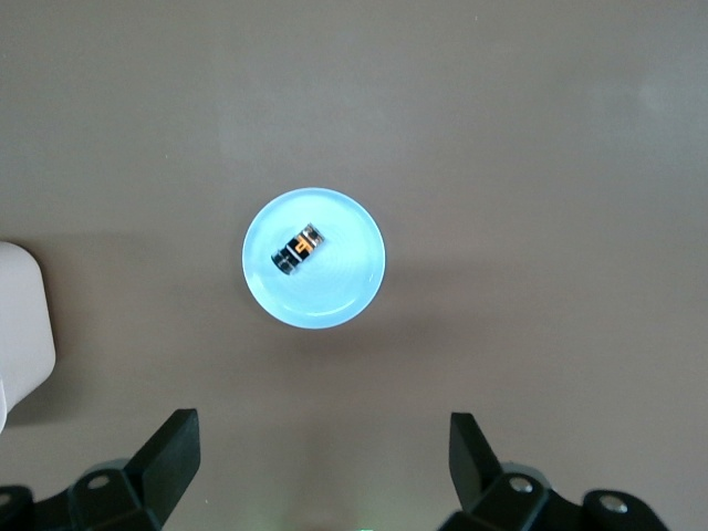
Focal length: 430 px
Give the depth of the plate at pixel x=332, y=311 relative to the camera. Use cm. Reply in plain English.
From the viewpoint of this photo, the plate at pixel x=332, y=311 is 58.5 centimetres away.
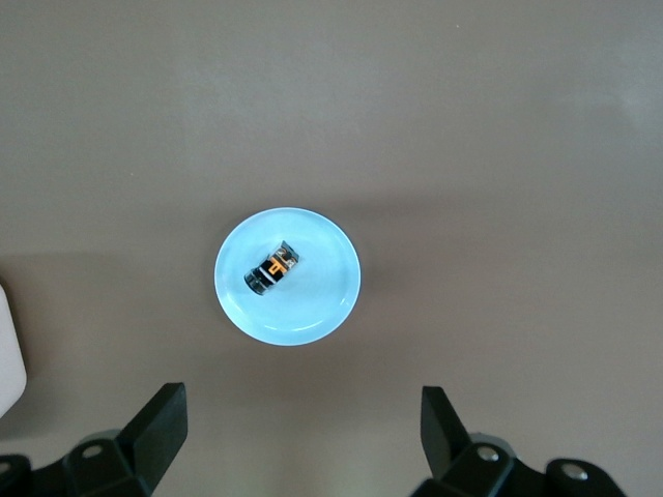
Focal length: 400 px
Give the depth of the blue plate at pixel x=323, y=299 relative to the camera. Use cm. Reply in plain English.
From the viewpoint of this photo, the blue plate at pixel x=323, y=299 is 53.8 centimetres away.
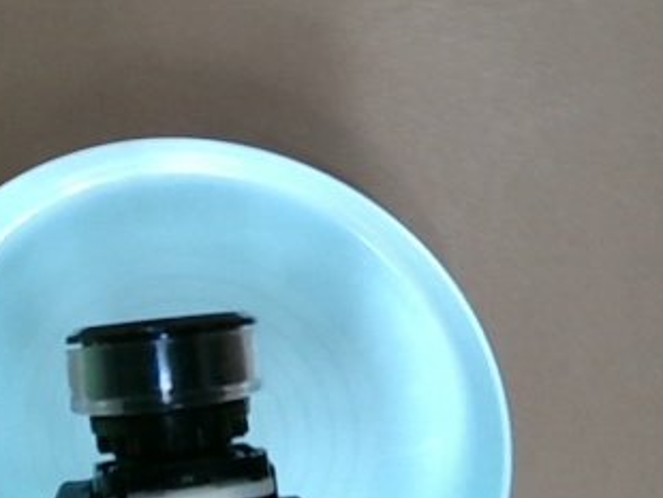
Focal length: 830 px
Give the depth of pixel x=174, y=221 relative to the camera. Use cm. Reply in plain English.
From the viewpoint of this photo, pixel x=174, y=221 is 23.2 centimetres away.
